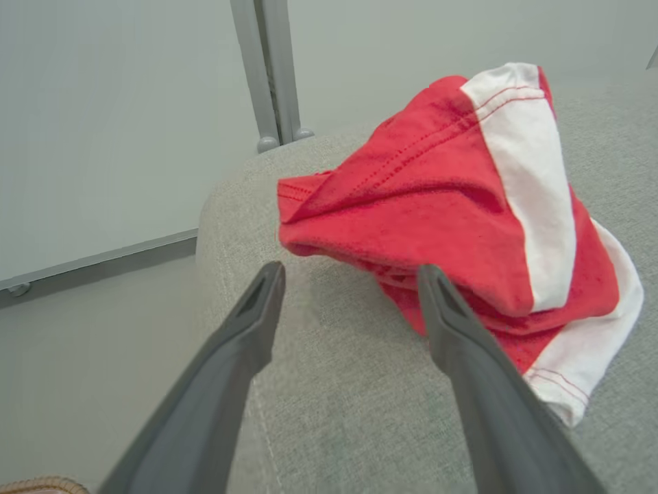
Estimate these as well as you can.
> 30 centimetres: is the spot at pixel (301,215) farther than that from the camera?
Nope.
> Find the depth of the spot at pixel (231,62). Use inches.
About 22.4 inches.
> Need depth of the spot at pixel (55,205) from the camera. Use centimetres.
About 61.7 centimetres.
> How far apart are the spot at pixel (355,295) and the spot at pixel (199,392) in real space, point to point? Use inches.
About 5.7 inches.
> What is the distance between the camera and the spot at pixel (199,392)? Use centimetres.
About 6.7 centimetres.
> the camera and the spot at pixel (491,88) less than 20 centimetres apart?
Yep.
